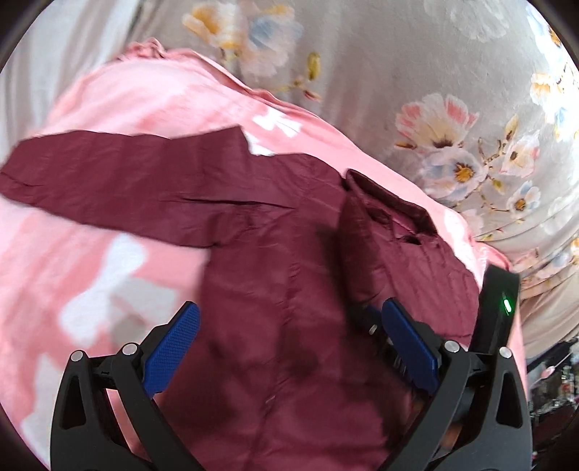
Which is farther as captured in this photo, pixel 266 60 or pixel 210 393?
pixel 266 60

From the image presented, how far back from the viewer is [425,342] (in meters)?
0.067

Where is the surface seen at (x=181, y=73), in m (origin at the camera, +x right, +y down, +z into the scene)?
(-0.223, -0.334, 0.330)

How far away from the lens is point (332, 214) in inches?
12.38

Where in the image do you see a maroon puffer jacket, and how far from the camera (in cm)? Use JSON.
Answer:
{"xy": [271, 261], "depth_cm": 22.3}

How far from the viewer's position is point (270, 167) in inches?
12.36

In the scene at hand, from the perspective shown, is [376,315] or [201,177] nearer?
[376,315]

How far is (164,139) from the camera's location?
26.6 cm

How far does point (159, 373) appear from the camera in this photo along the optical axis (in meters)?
0.062

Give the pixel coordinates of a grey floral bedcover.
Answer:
(398, 54)

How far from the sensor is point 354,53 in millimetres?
334

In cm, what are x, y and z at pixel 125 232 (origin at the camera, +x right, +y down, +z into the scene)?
(-16.5, -0.2, 17.8)

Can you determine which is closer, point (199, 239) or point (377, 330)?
point (377, 330)

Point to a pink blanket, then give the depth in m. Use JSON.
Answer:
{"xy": [127, 101], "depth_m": 0.243}

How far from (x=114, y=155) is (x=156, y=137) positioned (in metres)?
0.072

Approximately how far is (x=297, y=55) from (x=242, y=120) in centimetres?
20.4

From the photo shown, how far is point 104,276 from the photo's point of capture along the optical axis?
0.144 meters

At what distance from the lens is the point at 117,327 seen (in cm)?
12.7

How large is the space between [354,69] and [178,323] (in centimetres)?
52.0

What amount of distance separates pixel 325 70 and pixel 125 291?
525 mm
